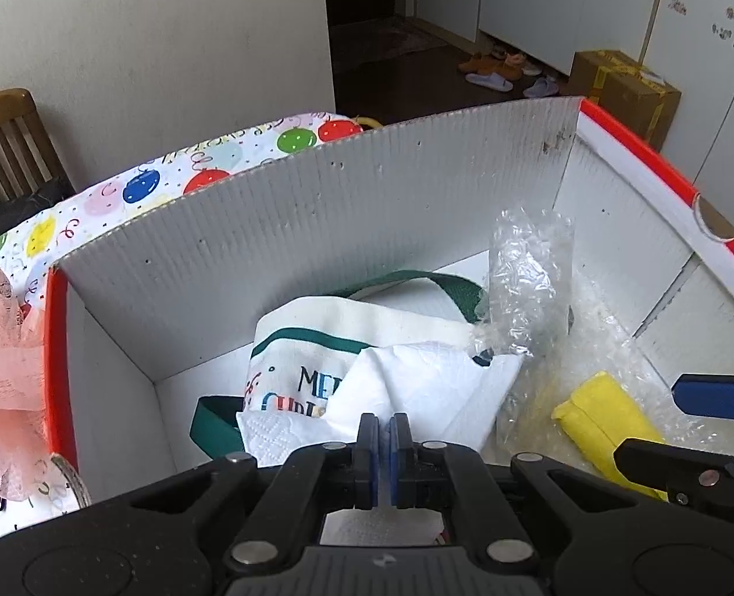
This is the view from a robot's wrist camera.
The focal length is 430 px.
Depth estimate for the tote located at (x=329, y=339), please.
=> 0.204 m
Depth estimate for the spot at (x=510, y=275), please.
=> 0.175 m
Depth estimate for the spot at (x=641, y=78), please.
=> 1.186 m
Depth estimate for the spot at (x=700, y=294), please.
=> 0.170 m
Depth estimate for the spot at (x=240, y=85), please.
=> 0.990 m
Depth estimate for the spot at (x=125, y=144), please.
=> 0.934 m
